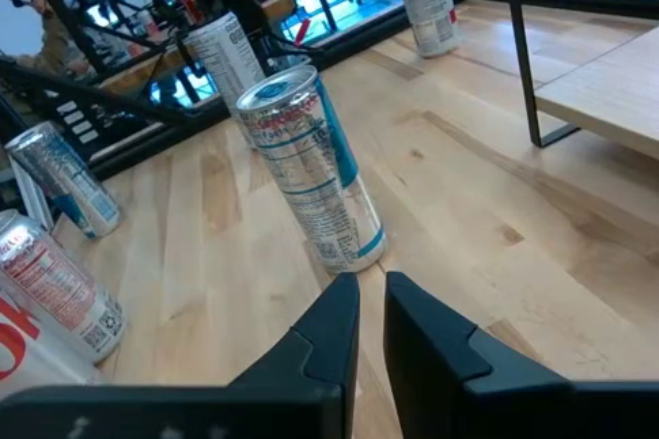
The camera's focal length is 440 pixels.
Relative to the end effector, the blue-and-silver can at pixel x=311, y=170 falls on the left.
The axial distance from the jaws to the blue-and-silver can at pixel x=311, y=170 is 6 in.
